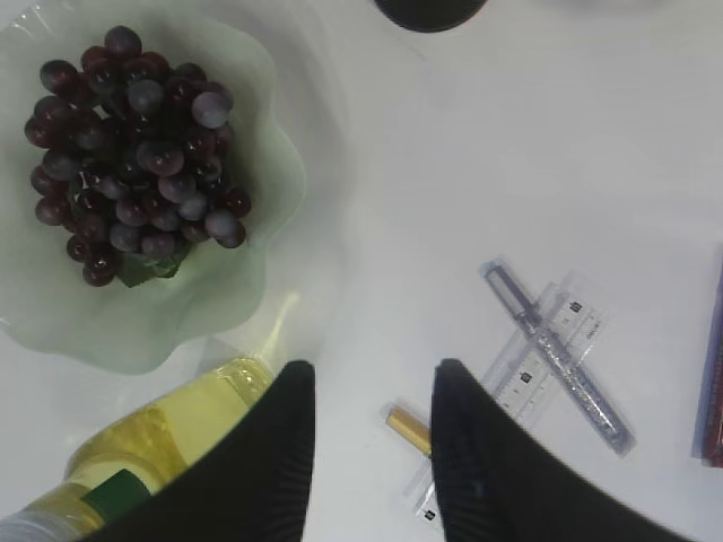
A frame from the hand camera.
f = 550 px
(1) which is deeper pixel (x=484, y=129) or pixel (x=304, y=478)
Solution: Pixel (x=484, y=129).
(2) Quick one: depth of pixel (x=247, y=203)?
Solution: Roughly 342 mm.
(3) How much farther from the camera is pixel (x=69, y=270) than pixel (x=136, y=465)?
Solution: Roughly 141 mm.
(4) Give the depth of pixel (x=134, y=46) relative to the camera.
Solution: Roughly 306 mm.
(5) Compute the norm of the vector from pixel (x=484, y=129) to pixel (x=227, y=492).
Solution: Roughly 306 mm.
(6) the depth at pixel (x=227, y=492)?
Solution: Roughly 72 mm.
